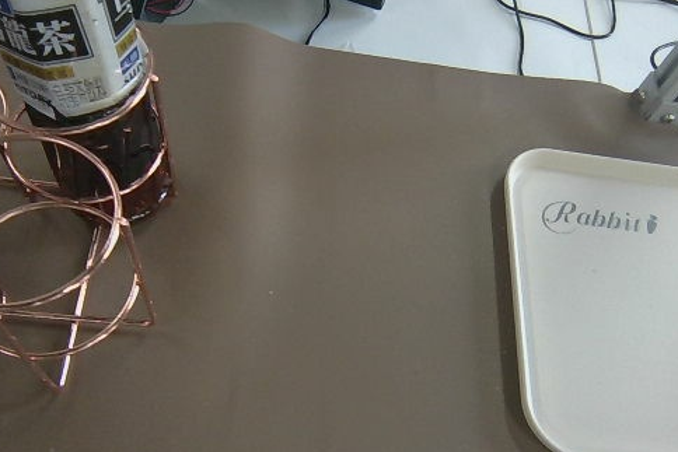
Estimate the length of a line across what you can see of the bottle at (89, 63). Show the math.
Actual size ≈ 6.2 cm
Endpoints: (15, 85), (146, 48)
Size in pixels = √((146 − 15)² + (85 − 48)²) = 136 px
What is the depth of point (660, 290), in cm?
44.0
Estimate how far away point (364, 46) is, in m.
0.655
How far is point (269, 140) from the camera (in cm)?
45.4
